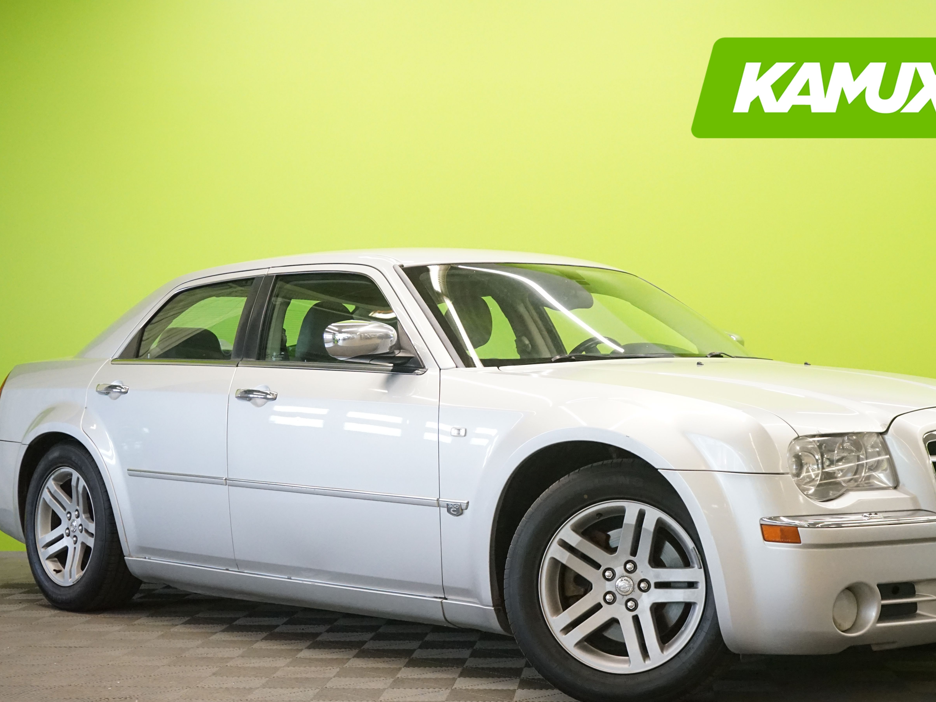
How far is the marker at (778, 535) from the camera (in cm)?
421.8
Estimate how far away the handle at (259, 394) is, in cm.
577.5
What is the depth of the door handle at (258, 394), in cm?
577.5
